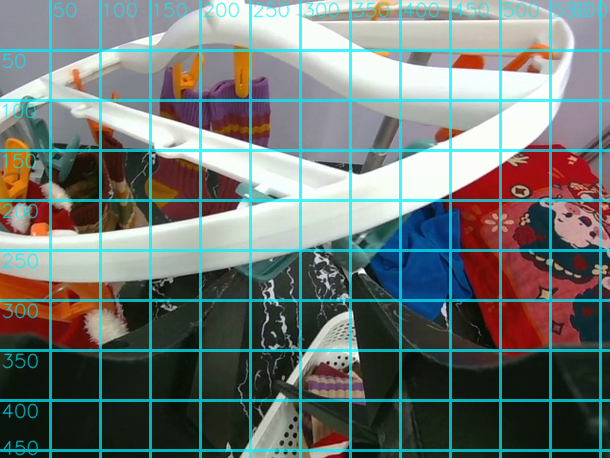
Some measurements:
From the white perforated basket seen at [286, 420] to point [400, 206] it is 20 inches.
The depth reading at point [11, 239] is 5 inches.
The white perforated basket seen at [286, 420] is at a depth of 21 inches.
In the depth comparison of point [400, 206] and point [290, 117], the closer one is point [400, 206].
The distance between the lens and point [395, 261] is 26 inches.
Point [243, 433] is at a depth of 20 inches.
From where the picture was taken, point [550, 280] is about 24 inches away.
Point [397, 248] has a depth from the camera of 27 inches.
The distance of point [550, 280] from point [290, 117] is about 21 inches.
